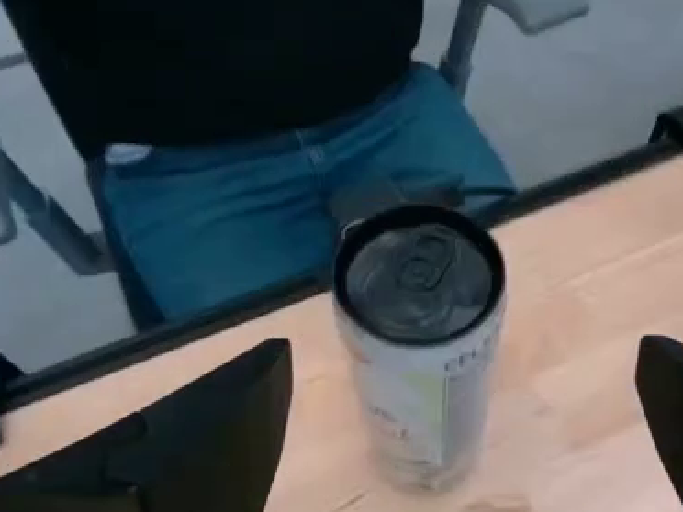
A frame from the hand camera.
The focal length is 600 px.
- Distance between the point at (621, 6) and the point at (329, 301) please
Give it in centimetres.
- 176.2cm
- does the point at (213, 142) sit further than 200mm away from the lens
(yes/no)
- yes
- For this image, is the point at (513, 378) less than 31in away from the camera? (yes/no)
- yes
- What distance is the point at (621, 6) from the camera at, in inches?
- 66.6in
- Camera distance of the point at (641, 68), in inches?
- 59.7in
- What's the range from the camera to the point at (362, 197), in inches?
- 13.3in
